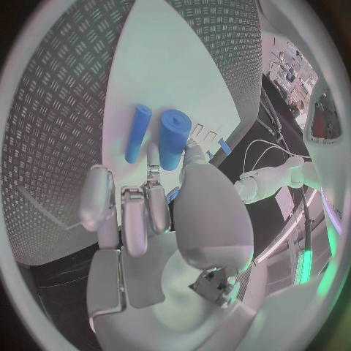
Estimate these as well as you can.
Query: I'm curious how long the slim blue cylinder near [137, 133] is. [m]
Result: 0.049 m
Query: Find the depth of the slim blue cylinder near [137, 133]. [m]
Result: 0.080 m
